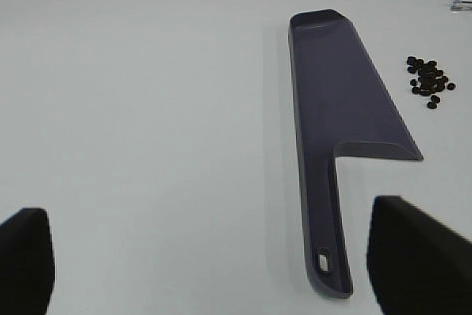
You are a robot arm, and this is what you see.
### After rotating the frame by 180°, which direction from the beans, left or right, would you look to find the dustpan?
Right.

### Suppose the beans is pushed on its right side, camera view. Does it slide toward the dustpan?
Yes.

